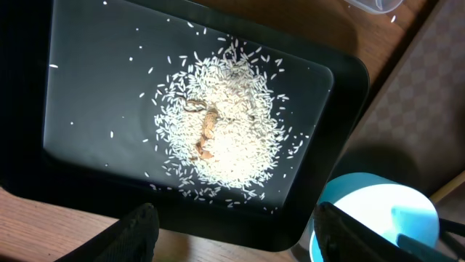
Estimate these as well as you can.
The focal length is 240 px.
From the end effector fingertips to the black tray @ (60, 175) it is 8.5 inches.
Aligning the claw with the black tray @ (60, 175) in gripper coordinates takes 6.7 inches to the left and 2.7 inches down.
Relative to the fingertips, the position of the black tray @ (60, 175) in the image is higher.
